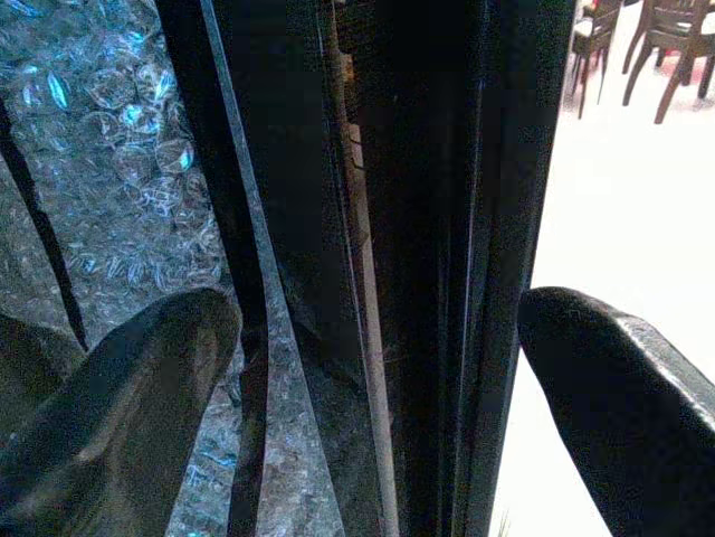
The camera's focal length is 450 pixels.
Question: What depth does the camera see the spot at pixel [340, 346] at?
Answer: about 4.6 in

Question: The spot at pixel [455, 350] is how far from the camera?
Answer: about 5.4 in

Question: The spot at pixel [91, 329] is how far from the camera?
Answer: about 5.2 in

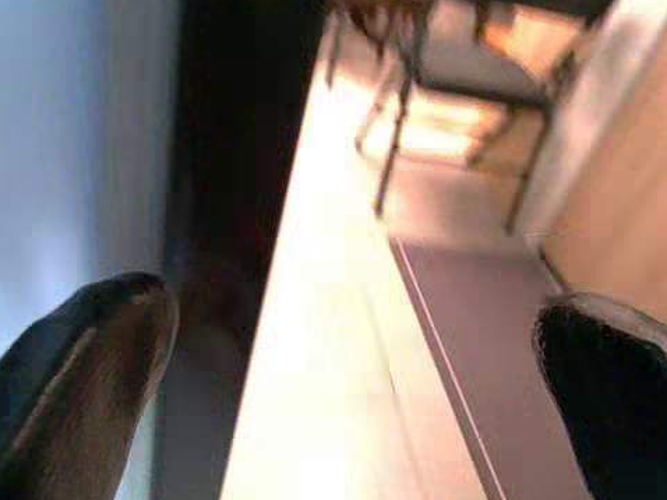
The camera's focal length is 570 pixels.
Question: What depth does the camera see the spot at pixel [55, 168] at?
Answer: about 3.8 in

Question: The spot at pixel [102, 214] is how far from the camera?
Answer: about 3.9 in

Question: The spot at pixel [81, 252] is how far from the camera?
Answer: about 4.1 in

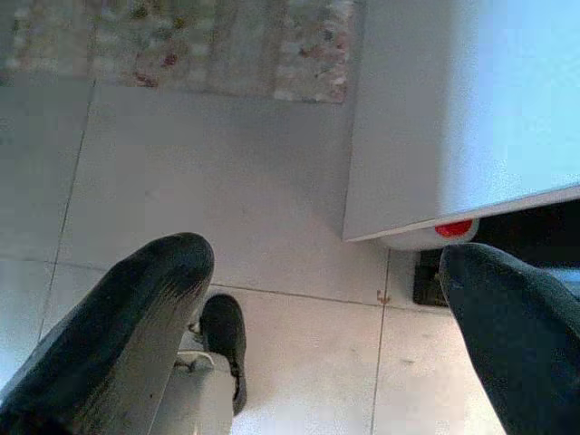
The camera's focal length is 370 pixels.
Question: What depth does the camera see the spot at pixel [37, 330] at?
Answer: about 25.3 in

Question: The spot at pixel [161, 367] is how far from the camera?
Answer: about 3.0 in

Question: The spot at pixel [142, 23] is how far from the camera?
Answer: about 28.1 in

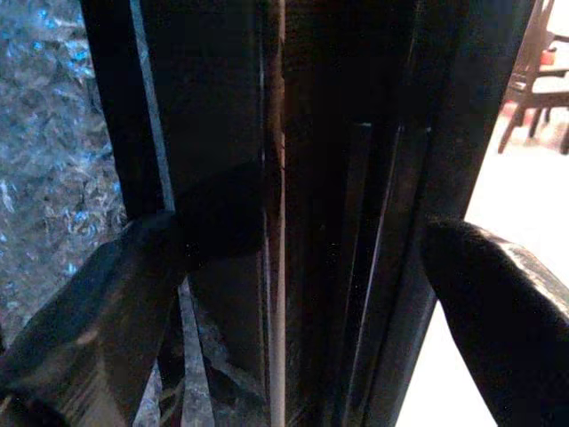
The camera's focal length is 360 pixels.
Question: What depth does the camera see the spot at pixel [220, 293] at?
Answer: about 4.0 in

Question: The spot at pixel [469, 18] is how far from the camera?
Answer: about 3.1 in

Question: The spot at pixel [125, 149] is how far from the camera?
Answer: about 3.6 in

